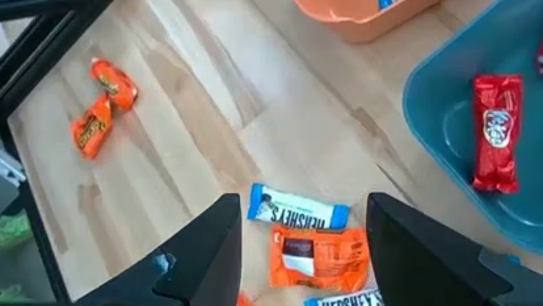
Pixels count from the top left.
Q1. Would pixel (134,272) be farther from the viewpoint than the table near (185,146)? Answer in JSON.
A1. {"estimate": false}

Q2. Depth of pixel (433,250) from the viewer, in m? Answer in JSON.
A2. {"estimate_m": 0.075}

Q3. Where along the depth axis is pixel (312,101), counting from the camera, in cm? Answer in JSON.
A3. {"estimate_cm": 40.1}

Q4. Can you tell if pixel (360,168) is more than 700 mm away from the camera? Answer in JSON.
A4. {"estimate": false}

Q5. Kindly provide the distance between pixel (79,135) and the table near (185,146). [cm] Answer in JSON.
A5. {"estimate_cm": 14.7}

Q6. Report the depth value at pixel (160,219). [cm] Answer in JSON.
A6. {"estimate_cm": 45.3}

